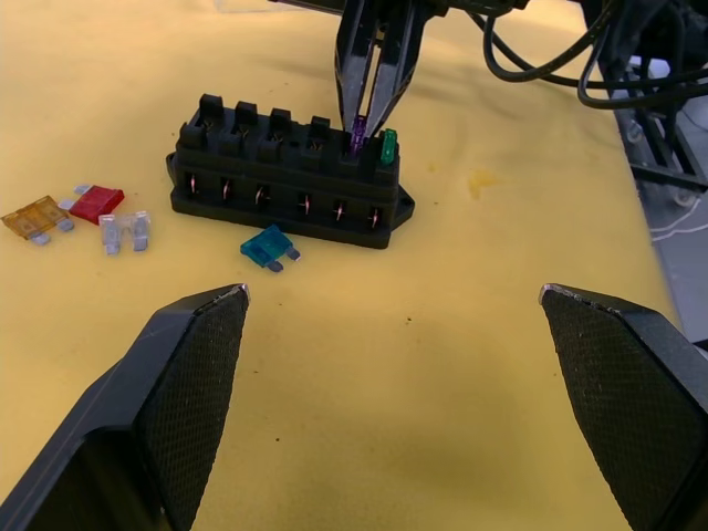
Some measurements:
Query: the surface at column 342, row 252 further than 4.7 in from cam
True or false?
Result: true
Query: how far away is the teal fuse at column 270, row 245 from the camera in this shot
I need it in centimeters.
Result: Close to 17.9 cm.
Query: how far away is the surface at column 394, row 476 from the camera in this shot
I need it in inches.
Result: It's 5.0 in away.
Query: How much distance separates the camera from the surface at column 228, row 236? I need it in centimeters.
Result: 18.3 cm.
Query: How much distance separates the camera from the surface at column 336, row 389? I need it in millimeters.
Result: The depth is 143 mm.
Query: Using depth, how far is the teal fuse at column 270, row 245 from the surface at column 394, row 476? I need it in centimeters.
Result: 9.8 cm or so.
